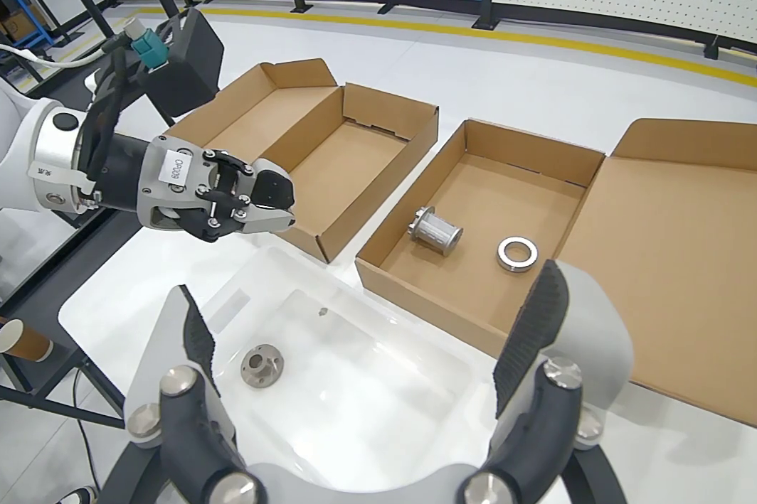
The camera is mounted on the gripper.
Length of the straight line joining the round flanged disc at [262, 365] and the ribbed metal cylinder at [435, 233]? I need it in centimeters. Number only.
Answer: 26.7
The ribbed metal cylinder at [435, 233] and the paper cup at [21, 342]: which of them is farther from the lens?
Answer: paper cup
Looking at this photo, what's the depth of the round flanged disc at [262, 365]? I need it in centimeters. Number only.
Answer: 41.9
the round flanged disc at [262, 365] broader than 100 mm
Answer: No.
